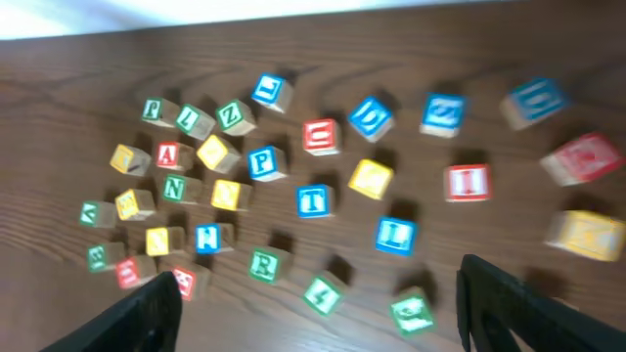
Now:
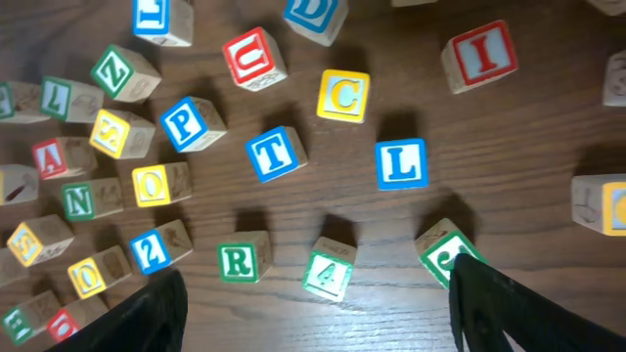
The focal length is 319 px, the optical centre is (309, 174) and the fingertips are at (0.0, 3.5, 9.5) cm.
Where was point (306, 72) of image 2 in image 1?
[353, 154]
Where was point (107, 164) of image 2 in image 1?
[197, 169]
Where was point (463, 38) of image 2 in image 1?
[457, 168]
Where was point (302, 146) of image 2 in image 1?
[335, 202]
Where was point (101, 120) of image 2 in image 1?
[210, 142]
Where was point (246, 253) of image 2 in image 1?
[272, 262]
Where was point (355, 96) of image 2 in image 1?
[378, 182]
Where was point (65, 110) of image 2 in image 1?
[190, 128]
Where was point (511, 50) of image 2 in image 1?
[489, 185]
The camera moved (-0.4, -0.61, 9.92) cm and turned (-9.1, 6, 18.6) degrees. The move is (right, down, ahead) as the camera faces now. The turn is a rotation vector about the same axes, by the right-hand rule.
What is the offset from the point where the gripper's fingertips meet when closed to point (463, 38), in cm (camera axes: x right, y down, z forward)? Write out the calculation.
In image 1: (457, 168)
Lens distortion: small
Without the rotation = (457, 168) rotated by (9.1, -6, -18.6) degrees = (405, 78)
Parallax in x = 405 - 463 = -58 px
Pixels from centre = 405 - 309 = 96 px
Depth = (focal length * move right - pixels from centre * move ahead) / parallax = (319 * (-0.4) - 96 * 9.92) / (-58) = (-127.6 - 952.32) / (-58) = -1079.92 / (-58) = 18.6 cm
Right of the camera = (x - centre x) * depth / focal length = (463 - 309) * 18.6 / 319 = 9.0 cm
Down from the camera = (y - centre y) * depth / focal length = (38 - 174) * 18.6 / 319 = -7.9 cm
From the fingertips = (right, down, depth) - fingertips = (9.0, -7.9, 18.6) - (0.0, 3.5, 9.5) = (9.0, -11.4, 9.1) cm
Between the fingers? no
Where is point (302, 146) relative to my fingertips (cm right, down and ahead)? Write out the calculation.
In image 1: (335, 202)
Lens distortion: small
Without the rotation = (335, 202) rotated by (9.1, -6, -18.6) degrees = (301, 148)
Parallax in y = 148 - 146 = 2 px, too small to triangulate
Depth: about 23.8 cm
Right of the camera = (x - centre x) * depth / focal length = (302 - 309) * 23.8 / 319 = -0.5 cm
Down from the camera = (y - centre y) * depth / focal length = (146 - 174) * 23.8 / 319 = -2.1 cm
From the fingertips = (right, down, depth) - fingertips = (-0.5, -2.1, 23.8) - (0.0, 3.5, 9.5) = (-0.5, -5.6, 14.3) cm
Between the fingers? no
